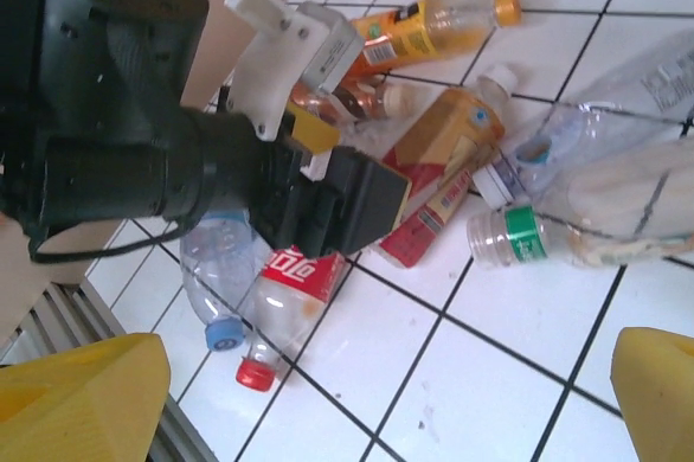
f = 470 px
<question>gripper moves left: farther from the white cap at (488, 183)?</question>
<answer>yep</answer>
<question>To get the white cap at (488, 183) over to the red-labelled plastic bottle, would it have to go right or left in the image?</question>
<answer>left</answer>
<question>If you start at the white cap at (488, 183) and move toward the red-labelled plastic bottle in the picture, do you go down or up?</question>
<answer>down</answer>
